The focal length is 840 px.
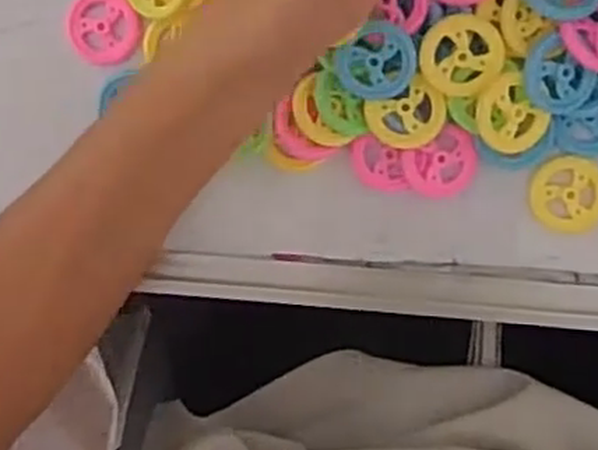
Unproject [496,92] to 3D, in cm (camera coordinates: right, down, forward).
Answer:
(7.1, -4.7, 29.8)

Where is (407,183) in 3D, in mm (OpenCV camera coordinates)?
(42, -16, 326)

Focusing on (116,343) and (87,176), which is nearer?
(87,176)

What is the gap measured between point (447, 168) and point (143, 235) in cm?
12.0

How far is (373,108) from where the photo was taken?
0.31m

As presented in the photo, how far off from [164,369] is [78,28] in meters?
0.28

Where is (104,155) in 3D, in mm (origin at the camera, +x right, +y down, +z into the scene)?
(-62, -22, 266)

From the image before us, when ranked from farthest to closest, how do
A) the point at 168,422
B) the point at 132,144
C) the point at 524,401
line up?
the point at 168,422 > the point at 524,401 > the point at 132,144

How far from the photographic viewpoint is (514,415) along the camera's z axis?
42.7cm

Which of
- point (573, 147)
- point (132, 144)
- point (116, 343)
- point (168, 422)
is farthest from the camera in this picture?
point (116, 343)

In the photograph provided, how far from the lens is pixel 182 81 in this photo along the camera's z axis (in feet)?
0.81

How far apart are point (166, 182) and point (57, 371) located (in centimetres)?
9.8

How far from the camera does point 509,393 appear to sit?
0.43 meters

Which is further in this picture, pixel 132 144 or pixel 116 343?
pixel 116 343

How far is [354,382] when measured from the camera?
440 millimetres

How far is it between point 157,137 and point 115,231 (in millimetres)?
38

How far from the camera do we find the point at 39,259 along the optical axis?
0.28 m

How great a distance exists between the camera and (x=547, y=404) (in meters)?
0.43

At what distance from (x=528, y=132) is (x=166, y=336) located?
0.32 m

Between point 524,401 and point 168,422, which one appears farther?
point 168,422

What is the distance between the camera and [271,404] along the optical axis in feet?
1.49

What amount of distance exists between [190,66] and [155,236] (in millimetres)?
76

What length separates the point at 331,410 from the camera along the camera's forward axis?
0.44 m
